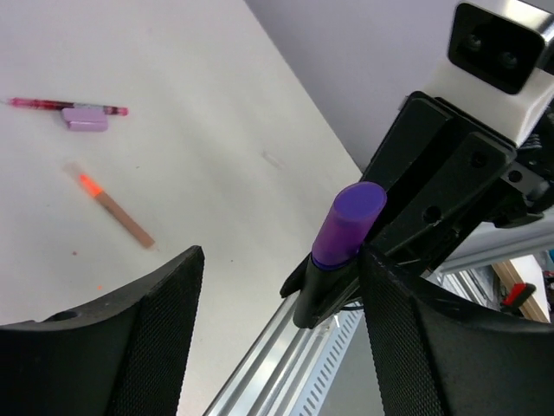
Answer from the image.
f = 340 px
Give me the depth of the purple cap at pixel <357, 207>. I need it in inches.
Measured from the camera, the purple cap at pixel <357, 207> is 4.9 inches away.
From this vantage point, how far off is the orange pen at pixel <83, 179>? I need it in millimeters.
In camera coordinates, the orange pen at pixel <83, 179> has a depth of 348 millimeters.
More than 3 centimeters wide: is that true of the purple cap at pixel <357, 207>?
Nope.
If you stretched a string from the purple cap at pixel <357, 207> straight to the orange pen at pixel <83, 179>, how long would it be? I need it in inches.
The distance separating the purple cap at pixel <357, 207> and the orange pen at pixel <83, 179> is roughly 12.8 inches.
